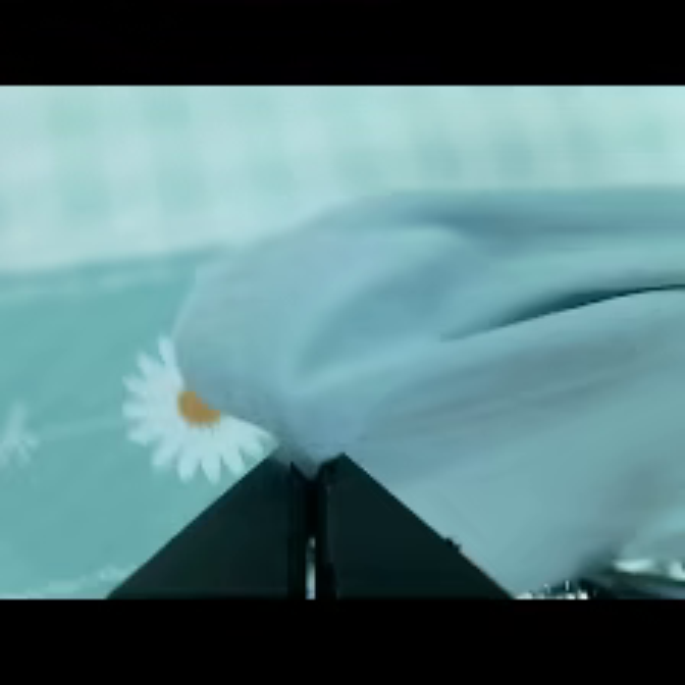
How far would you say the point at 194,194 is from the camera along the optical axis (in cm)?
59.5

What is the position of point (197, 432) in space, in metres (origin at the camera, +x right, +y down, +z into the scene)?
(-0.091, 0.059, 0.547)

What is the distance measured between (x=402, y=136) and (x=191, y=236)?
20.9 cm

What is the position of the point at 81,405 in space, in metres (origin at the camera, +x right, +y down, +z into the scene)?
(-0.173, 0.037, 0.533)

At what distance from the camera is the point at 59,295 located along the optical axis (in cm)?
54.8

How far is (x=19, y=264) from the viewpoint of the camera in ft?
1.793

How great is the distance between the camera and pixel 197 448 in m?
0.545

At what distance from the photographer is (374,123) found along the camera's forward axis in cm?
64.1

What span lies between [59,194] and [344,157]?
23.4 centimetres

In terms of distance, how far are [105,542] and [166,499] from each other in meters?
0.051

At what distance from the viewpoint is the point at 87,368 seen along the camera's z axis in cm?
54.0

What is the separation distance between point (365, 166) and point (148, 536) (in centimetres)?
35.0

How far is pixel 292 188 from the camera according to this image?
2.015 ft

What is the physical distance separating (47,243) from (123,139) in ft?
0.354

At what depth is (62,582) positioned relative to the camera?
507 millimetres

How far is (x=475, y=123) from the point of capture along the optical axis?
663 millimetres

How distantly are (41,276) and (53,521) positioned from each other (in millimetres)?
180

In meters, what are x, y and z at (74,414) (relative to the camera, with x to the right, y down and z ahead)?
(-0.177, 0.044, 0.531)
